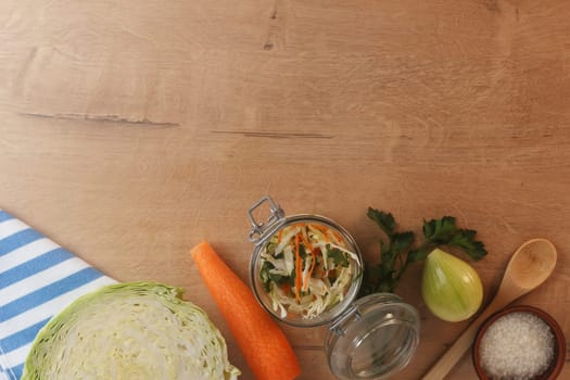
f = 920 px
Question: What distance separates the parsley bunch @ column 409, row 253 from the shredded cabbage in jar @ column 306, row 269?
Answer: about 10.0 centimeters

Question: Determine the distance from the spot at column 472, row 80 to the white onion @ column 451, row 287.
Answer: about 19.3 centimeters

Question: Please estimate how far the spot at column 426, row 323 lies from the spot at column 113, row 1.
Answer: about 41.7 centimeters

Question: Depth to the white onion, please.
Answer: about 80.4 centimeters

Question: distance camera the shredded cabbage in jar
Answer: about 79.3 centimeters

Question: How far off is the parsley bunch from whoever took this picture?
Answer: about 82.4 centimeters

Question: Estimate the distance from the camera to the spot at column 565, row 67.
Answer: about 84.3 centimeters

Question: Distance of the spot at column 113, row 1 from the lens?
Answer: about 85.5 centimeters

